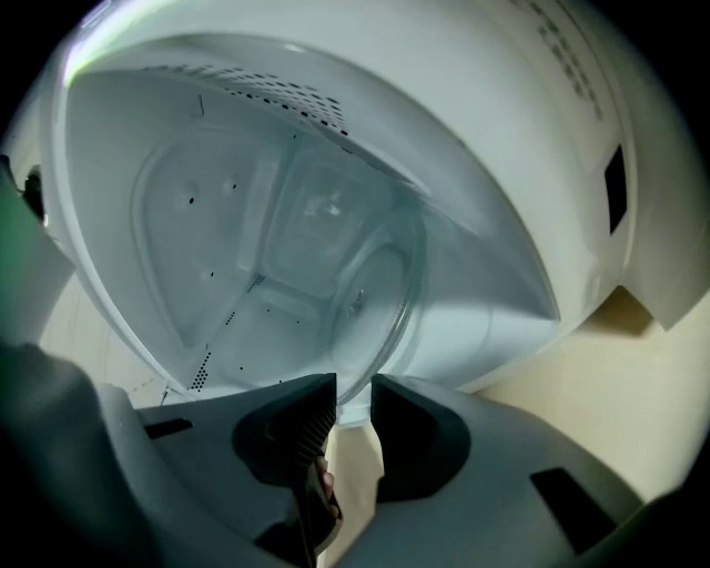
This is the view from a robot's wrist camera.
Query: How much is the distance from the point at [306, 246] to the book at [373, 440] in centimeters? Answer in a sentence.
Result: I can't spot any book.
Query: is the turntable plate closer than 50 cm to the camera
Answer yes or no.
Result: Yes
